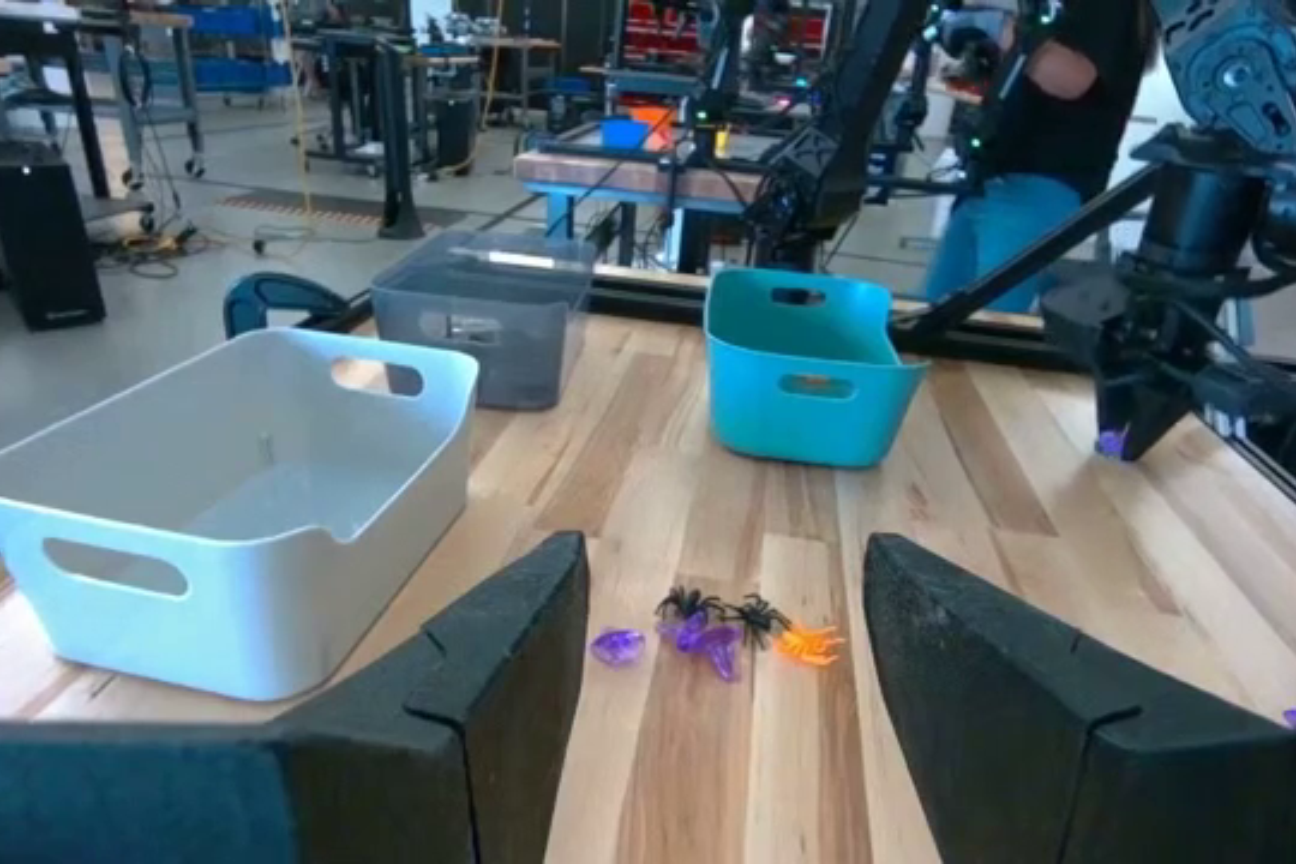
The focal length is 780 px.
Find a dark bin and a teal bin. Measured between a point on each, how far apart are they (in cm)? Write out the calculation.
Dark bin: at (478, 313), depth ~ 51.0 cm
Teal bin: at (805, 363), depth ~ 46.9 cm
Offset across the image ~ 21.0 cm
Depth offset = 51.0 - 46.9 = 4.1 cm
Straight-line distance = sqrt(offset across the image**2 + depth offset**2) = sqrt(21.0**2 + 4.1**2) = 21.4 cm
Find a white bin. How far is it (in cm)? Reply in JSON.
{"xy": [250, 502], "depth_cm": 42.3}
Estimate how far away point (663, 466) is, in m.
0.502
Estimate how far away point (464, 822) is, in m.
0.058
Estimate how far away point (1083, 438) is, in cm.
59.6
